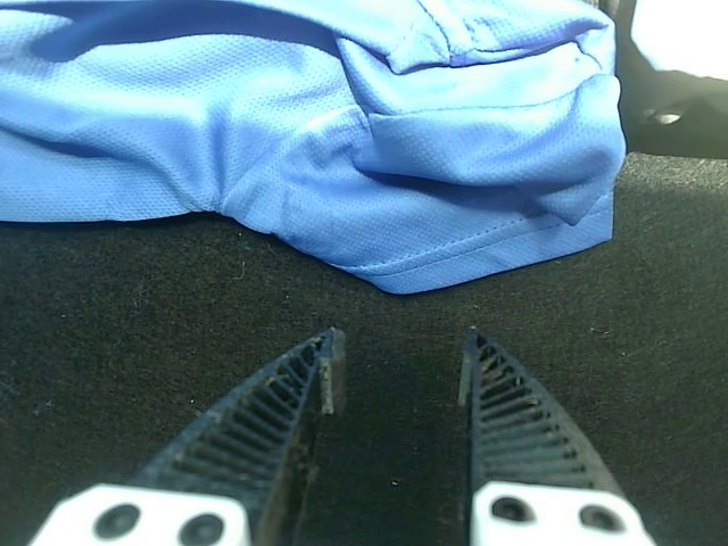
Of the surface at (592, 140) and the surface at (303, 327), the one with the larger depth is the surface at (303, 327).
